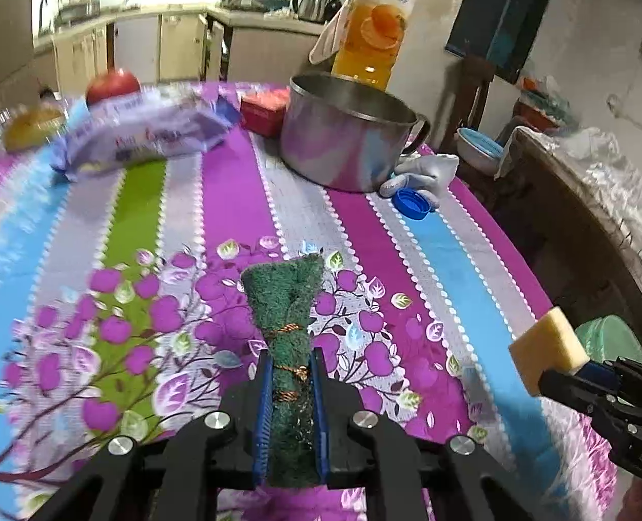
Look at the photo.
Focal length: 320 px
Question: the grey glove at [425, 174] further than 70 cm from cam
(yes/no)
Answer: No

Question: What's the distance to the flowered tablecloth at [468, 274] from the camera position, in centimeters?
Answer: I'd estimate 29.1 cm.

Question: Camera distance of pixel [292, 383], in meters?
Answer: Depth: 0.105 m.

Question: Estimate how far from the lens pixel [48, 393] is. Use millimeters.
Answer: About 122 mm from the camera.

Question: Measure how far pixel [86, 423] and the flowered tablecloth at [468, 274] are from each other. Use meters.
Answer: About 0.335 m.

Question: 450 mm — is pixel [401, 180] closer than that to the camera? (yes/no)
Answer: Yes

